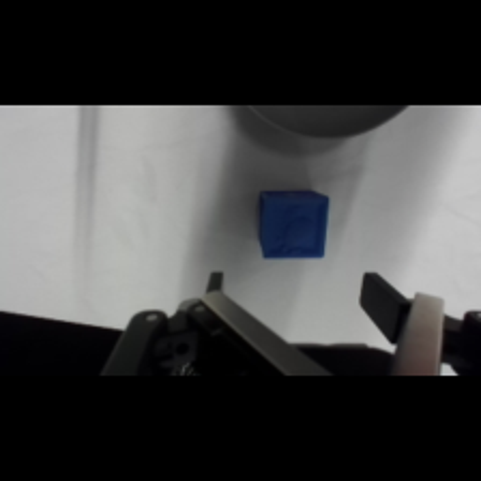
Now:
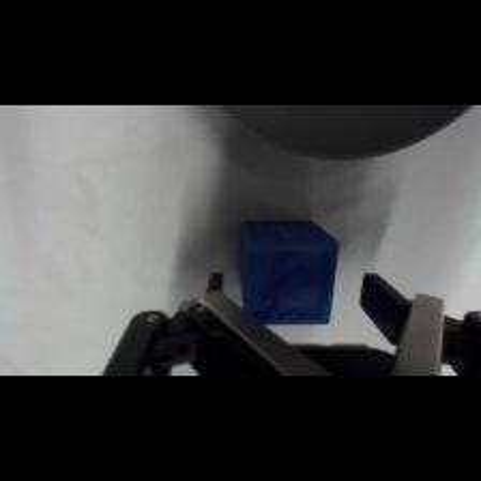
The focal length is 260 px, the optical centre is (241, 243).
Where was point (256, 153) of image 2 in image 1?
[271, 138]
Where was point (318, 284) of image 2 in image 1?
[315, 227]
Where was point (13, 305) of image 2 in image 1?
[92, 254]
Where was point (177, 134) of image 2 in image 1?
[214, 125]
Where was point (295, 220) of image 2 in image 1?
[299, 188]
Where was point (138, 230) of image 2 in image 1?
[184, 197]
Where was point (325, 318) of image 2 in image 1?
[320, 253]
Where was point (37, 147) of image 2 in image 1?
[117, 136]
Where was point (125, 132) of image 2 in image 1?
[178, 124]
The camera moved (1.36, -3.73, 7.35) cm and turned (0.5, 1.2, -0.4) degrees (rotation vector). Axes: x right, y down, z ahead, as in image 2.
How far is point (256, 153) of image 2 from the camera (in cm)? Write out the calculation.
In image 1: (271, 138)
Lens distortion: small
Corrected for the turn = (271, 138) rotated by (-0.5, -1.2, 0.4) degrees = (266, 141)
Shift in y = 141 - 153 = -12 px
Pixels from centre = 141 - 243 = -102 px
Depth = (focal length * move down - pixels from centre * move ahead) / shift = (260 * (-3.73) - (-102) * 7.35) / (-12) = (-969.8 - (-749.7)) / (-12) = -220.1 / (-12) = 18.3 cm
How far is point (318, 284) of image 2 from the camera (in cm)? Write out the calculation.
In image 1: (315, 227)
Lens distortion: small
Corrected for the turn = (315, 227) rotated by (-0.5, -1.2, 0.4) degrees = (309, 230)
Shift in y = 230 - 284 = -54 px
Pixels from centre = 230 - 243 = -13 px
Depth = (focal length * move down - pixels from centre * move ahead) / shift = (260 * (-3.73) - (-13) * 7.35) / (-54) = (-969.8 - (-95.55)) / (-54) = -874.25 / (-54) = 16.2 cm
